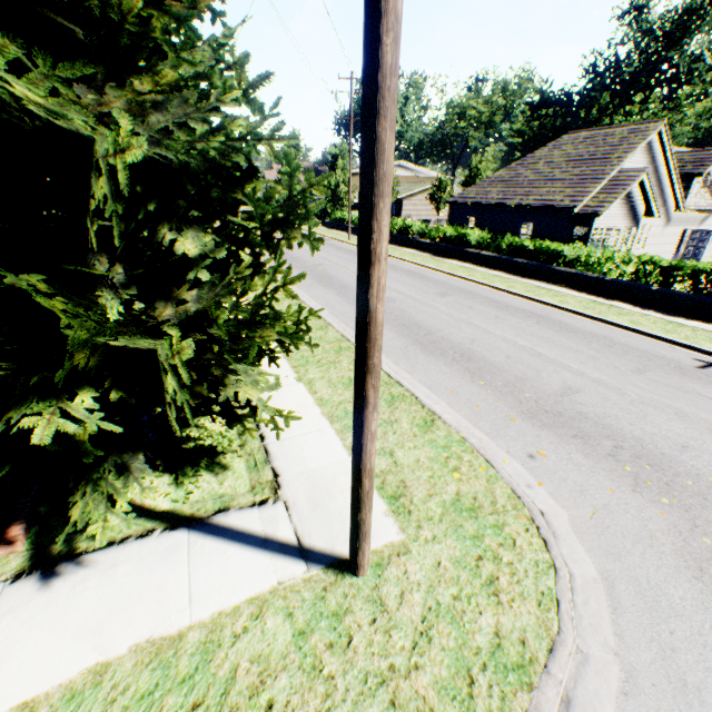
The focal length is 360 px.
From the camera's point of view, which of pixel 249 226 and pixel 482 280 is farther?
pixel 482 280

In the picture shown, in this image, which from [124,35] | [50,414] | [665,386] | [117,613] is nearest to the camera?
[50,414]

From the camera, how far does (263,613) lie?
135 inches

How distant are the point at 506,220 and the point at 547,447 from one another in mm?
20913

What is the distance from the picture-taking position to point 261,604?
11.5ft

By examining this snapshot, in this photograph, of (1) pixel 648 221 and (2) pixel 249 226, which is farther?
(1) pixel 648 221

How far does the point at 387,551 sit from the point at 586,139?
90.0ft

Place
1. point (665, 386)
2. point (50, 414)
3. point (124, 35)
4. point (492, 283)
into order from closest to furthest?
point (50, 414)
point (124, 35)
point (665, 386)
point (492, 283)

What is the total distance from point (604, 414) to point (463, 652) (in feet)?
18.5

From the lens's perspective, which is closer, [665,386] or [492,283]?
[665,386]

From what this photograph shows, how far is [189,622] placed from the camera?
3.34 m

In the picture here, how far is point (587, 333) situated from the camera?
11234 mm

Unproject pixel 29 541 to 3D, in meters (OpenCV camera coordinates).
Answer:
(-3.78, 2.15, 4.12)

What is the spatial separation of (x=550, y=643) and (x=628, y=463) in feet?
11.9

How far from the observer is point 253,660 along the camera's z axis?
10.1 ft

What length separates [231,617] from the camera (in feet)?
11.1

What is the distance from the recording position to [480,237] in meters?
22.0

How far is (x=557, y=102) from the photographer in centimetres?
6925

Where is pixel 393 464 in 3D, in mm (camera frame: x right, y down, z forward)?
(561, 1634, 5363)

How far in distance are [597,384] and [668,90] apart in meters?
99.1

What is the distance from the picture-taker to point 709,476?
5418 millimetres

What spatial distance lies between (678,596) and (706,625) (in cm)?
28

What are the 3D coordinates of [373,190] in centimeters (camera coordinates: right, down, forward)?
(11, -104, 223)
